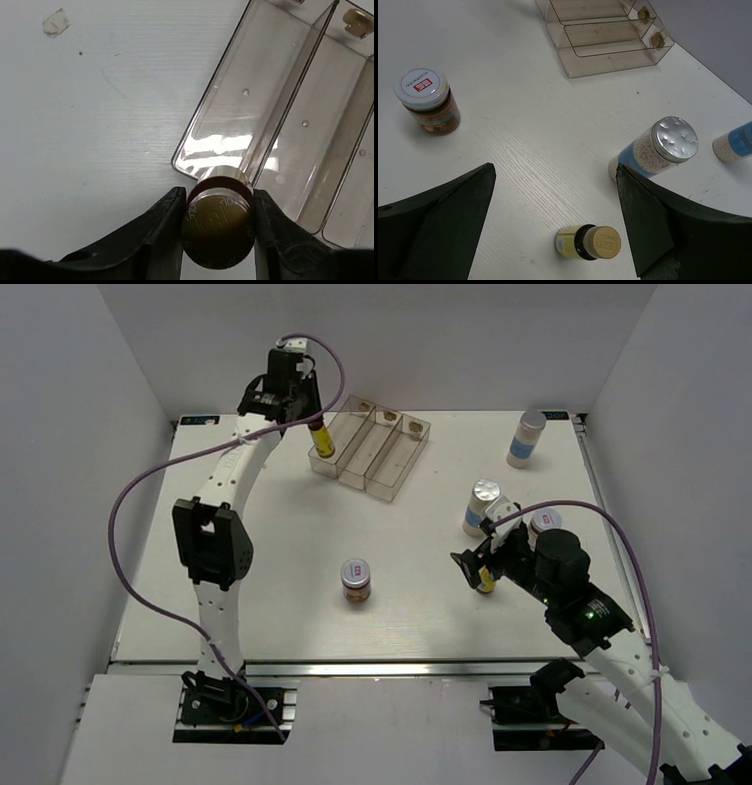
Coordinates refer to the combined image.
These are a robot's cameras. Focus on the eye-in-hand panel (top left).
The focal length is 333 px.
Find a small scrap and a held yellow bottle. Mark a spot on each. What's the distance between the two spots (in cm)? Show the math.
Small scrap: at (54, 21), depth ≈ 34.6 cm
Held yellow bottle: at (216, 228), depth ≈ 12.1 cm
Gap across the image ≈ 24.9 cm
Depth gap = 34.6 - 12.1 = 22.5 cm
Distance = √(gap across the image² + depth gap²) = √(24.9² + 22.5²) = 33.6 cm
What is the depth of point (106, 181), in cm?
34.7
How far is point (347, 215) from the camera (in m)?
0.387
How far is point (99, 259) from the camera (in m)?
0.070
